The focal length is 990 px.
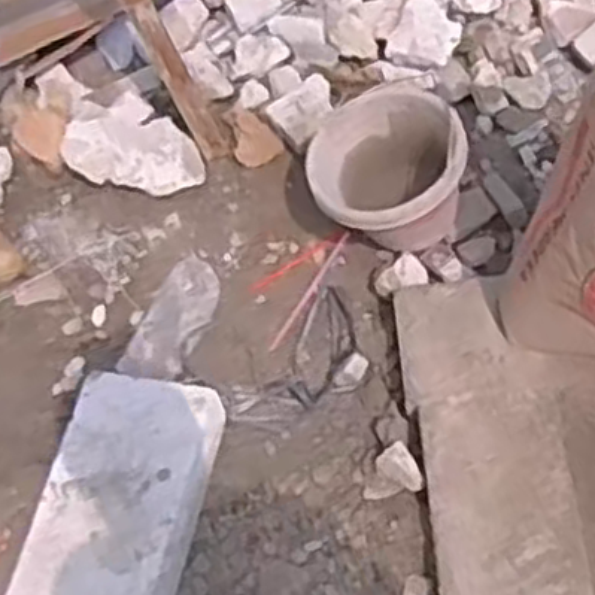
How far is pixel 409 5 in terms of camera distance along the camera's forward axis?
1789mm

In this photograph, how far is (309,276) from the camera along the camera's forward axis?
166.2 cm

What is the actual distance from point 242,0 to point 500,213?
2.150ft

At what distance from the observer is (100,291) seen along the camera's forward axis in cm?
171.1

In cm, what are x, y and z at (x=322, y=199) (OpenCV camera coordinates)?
(4.1, -15.2, 153.2)

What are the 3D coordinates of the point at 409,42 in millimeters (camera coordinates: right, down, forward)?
(203, -463, 1775)

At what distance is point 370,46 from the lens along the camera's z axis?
5.934 ft

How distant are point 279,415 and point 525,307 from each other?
0.416 metres

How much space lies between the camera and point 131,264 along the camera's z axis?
1719 mm

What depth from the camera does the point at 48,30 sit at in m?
1.916

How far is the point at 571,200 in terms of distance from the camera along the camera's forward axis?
1.219 meters

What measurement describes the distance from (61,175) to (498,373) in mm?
875

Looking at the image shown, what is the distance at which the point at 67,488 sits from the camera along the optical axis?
1458mm

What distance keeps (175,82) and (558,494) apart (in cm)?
91.2

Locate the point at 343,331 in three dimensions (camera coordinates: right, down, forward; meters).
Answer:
(0.078, 0.056, 1.619)

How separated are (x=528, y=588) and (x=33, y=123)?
1.201m

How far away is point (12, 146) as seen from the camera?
73.30 inches

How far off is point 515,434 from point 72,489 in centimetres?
62.9
